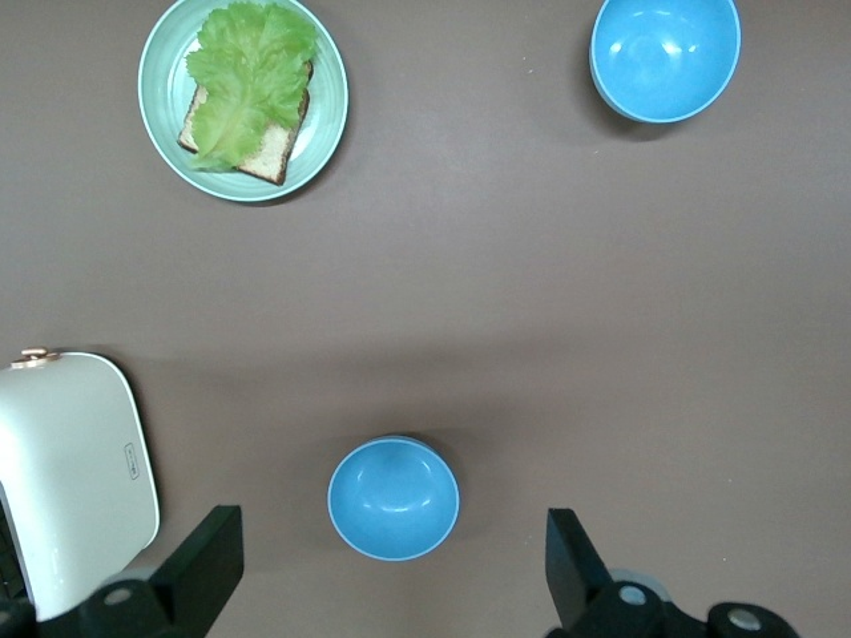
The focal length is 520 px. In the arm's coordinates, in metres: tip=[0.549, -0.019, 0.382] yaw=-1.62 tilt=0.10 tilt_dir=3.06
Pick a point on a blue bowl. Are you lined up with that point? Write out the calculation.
Blue bowl: pixel (394, 499)
Where the gripper would land: (421, 315)
Error right in the image ≈ -0.034 m
Error up in the image ≈ -0.203 m
Image right, in the arm's axes = (cos(yaw), sin(yaw)) = (cos(-1.62), sin(-1.62)) = (-0.049, -0.999)
Image up, in the arm's axes = (-sin(yaw), cos(yaw)) = (0.999, -0.049)
Move = error right * image right + error up * image up = -0.034 * (-0.049, -0.999) + (-0.203) * (0.999, -0.049) = (-0.201, 0.044) m
Target = tip + move = (0.549, -0.019) + (-0.201, 0.044) = (0.348, 0.025) m
Length of the move = sqrt((-0.201)^2 + 0.044^2) = 0.206 m
Lined up (within 0.02 m)? 0.206 >= 0.02, so no
